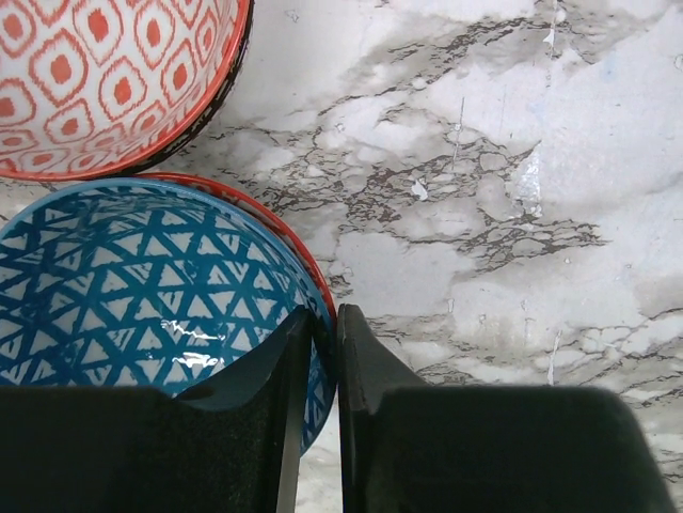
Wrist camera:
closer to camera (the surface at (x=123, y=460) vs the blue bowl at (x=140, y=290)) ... The surface at (x=123, y=460)
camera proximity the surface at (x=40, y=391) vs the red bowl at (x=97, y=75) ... The surface at (x=40, y=391)
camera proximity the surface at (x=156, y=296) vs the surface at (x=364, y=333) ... The surface at (x=364, y=333)
